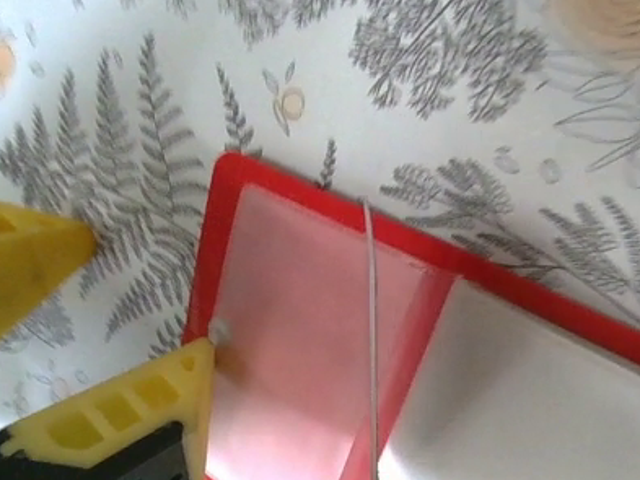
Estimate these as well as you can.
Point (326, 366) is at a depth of 6.9 in.
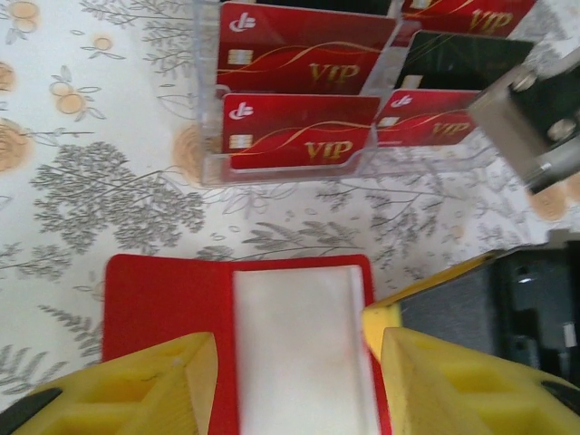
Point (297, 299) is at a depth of 7.9 in.
